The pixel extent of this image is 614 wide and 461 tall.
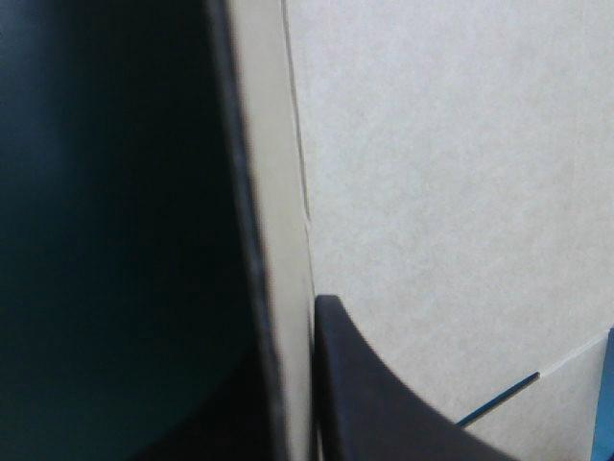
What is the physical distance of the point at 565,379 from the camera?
0.808 feet

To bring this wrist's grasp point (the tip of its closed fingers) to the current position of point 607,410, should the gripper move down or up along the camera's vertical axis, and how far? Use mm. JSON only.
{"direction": "down", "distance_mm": 83}

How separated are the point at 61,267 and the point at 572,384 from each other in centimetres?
25.3

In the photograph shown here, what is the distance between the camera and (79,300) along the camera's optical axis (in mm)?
117

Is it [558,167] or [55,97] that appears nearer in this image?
[55,97]

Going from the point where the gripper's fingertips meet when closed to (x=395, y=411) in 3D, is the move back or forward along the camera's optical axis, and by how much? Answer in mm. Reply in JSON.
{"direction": "back", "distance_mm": 50}

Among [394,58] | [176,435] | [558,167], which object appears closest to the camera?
[176,435]

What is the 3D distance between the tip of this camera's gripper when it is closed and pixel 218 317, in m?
0.030

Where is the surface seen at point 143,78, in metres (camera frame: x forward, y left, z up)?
(0.113, 0.038, 0.030)

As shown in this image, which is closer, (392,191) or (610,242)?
(392,191)

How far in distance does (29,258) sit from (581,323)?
24.8 centimetres

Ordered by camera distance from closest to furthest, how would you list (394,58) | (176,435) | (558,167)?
1. (176,435)
2. (394,58)
3. (558,167)

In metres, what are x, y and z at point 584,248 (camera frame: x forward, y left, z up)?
(0.230, -0.135, -0.020)

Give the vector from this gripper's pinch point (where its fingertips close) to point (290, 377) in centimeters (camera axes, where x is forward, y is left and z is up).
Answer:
(-4.0, 0.4, 0.3)

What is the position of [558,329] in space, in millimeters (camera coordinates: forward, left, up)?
(233, -124, -60)

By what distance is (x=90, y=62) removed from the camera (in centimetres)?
10.7

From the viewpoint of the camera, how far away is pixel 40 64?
102mm

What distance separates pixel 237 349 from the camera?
0.140m

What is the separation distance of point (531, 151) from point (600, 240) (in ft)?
0.255

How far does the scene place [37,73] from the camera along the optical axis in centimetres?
10.2

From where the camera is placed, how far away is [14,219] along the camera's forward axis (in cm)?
10.6

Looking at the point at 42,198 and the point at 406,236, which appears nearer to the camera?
the point at 42,198

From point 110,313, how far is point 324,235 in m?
0.065

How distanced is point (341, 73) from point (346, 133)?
1.8cm

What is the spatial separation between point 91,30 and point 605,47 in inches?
8.11

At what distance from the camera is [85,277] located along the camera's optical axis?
4.58 inches

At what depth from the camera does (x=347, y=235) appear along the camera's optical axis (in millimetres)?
155
